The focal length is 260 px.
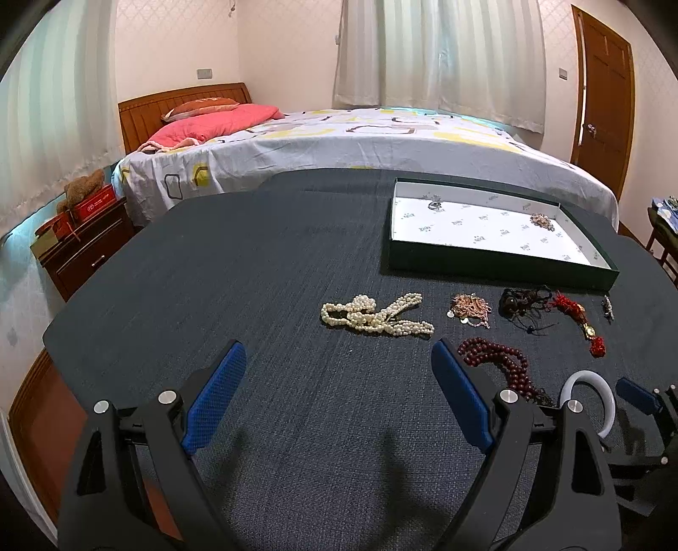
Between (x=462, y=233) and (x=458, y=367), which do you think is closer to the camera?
(x=458, y=367)

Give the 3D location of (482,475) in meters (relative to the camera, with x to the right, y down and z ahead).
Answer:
(0.034, 0.048, 0.041)

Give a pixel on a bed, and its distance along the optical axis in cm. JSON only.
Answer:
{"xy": [360, 140], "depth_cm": 62.8}

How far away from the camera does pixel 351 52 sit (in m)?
1.44

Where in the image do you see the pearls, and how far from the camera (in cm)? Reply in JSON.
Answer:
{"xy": [373, 316], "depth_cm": 21.3}

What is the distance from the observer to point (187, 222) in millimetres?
417

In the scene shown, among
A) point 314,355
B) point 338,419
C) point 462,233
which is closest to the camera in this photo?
point 338,419

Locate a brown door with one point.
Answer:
[602,106]

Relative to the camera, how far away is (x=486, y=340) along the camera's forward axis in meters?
0.18

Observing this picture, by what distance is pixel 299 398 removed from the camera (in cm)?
16.8

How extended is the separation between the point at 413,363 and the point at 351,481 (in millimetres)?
100

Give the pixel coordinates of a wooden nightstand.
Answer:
(85, 250)

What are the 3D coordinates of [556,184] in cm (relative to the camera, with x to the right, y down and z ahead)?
(59.6, -24.5, 50.1)

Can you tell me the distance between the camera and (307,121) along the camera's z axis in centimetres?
113.9

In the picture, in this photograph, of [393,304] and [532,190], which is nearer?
[393,304]

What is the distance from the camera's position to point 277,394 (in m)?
0.17

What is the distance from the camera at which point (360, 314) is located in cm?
21.2

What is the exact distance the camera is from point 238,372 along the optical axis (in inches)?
4.08

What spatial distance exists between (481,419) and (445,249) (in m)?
0.21

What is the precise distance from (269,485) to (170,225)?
464 mm

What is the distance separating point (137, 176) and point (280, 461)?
1.24 m
